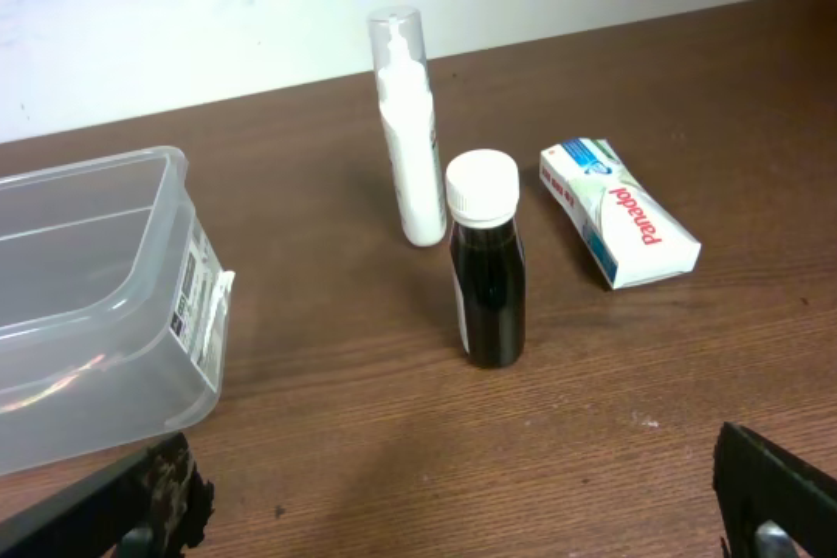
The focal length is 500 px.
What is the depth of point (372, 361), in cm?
28.2
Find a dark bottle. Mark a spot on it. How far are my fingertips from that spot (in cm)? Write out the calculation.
Where the fingertips would meet: pixel (433, 462), depth: about 9.5 cm
Dark bottle: pixel (487, 265), depth: about 22.1 cm
Ahead = object depth - fingertip depth = 22.1 - 9.5 = 12.6 cm
Right of the fingertips: about 2.3 cm
Down from the fingertips: about -4.0 cm
Straight-line distance = sqrt(ahead^2 + right^2 + down^2) = sqrt(12.6^2 + 2.3^2 + (-4.0)^2) = 13.4 cm
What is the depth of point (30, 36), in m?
0.496
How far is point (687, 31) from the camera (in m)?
0.552
